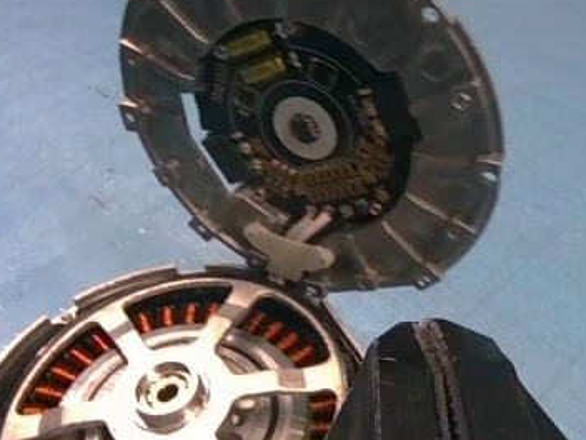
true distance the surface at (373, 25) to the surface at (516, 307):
149 mm
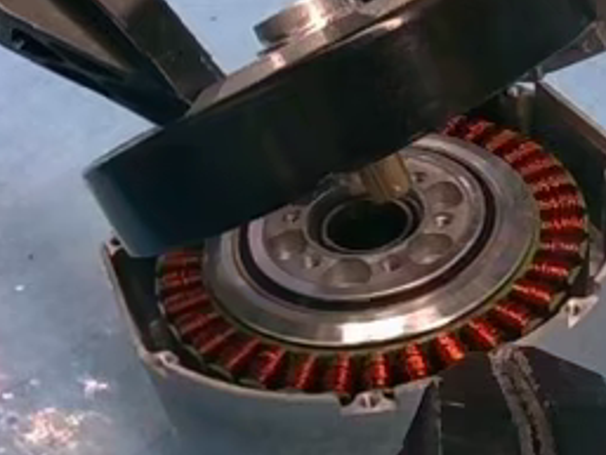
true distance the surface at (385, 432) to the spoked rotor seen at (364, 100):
52 mm
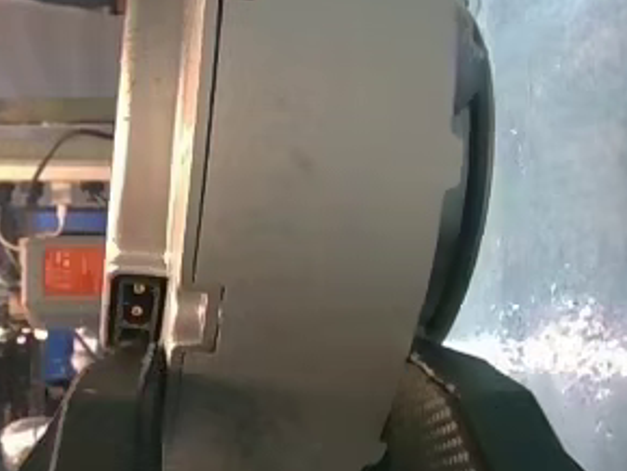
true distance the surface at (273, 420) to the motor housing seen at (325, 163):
28 mm
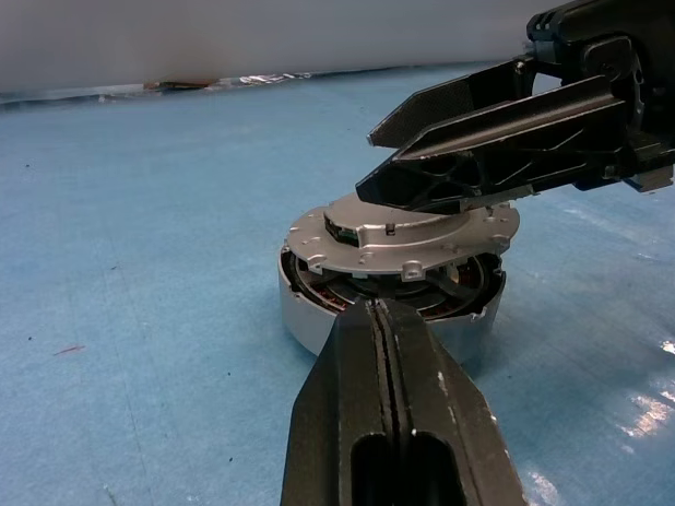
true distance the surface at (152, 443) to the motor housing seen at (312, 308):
75 mm
